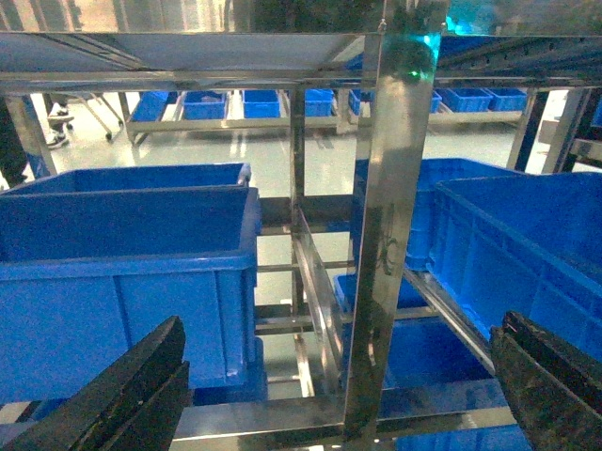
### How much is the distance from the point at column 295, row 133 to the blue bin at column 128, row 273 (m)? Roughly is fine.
0.70

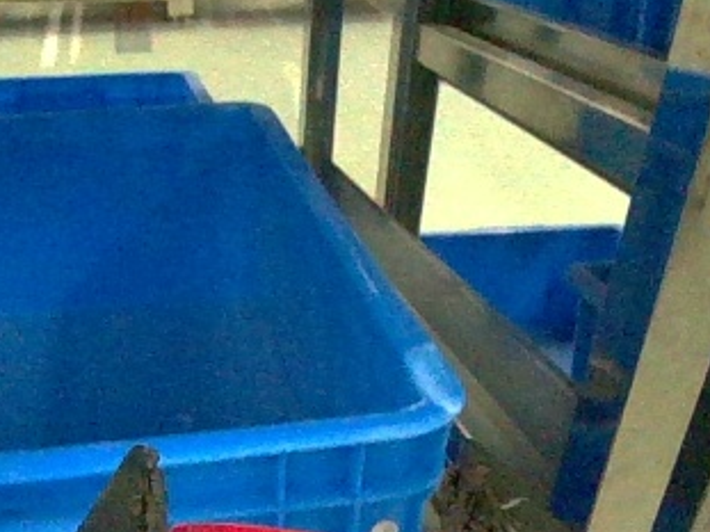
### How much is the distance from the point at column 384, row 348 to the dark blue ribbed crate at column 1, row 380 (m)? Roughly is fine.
0.37

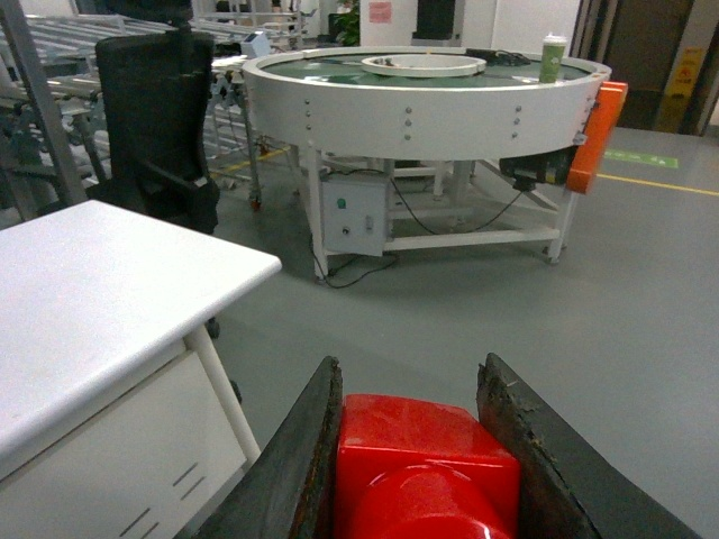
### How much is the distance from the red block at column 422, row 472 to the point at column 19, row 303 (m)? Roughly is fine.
0.69

